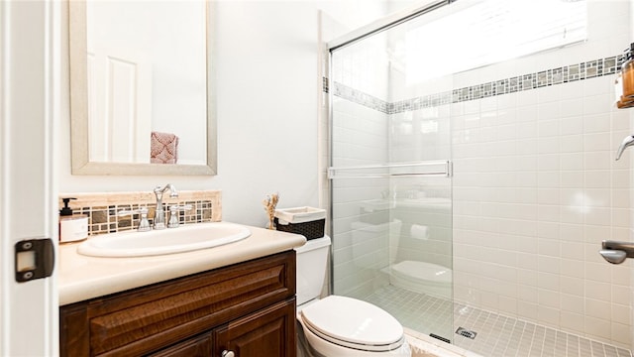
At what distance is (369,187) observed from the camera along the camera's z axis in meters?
2.02

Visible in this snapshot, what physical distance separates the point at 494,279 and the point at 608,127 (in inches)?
47.0

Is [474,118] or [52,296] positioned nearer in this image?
[52,296]

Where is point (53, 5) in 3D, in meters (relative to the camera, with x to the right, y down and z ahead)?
(-0.36, -0.23, 0.40)

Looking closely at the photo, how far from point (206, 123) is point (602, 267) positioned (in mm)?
2404

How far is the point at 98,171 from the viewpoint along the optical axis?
3.56ft

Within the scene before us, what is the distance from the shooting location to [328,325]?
120 centimetres

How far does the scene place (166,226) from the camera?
1.20m

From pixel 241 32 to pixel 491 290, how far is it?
93.6 inches

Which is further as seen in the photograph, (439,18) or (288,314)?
(439,18)

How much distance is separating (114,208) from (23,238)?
0.82m

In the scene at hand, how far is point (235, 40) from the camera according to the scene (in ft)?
4.95

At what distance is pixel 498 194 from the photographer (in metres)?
2.16

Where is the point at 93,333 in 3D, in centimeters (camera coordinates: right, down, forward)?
(-45, 31, 60)

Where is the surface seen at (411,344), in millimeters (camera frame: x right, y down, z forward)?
(511, 895, 1605)

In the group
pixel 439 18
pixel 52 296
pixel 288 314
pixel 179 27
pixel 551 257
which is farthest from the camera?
pixel 551 257

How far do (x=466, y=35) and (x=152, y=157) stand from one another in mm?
2140

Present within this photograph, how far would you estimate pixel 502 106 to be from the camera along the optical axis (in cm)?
214

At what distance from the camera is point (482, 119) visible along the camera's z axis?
7.29 ft

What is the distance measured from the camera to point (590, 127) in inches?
71.9

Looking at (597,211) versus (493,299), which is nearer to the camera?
(597,211)

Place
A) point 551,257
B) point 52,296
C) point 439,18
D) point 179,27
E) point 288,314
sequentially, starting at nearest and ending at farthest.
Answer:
point 52,296
point 288,314
point 179,27
point 439,18
point 551,257

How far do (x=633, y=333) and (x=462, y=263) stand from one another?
36.8 inches
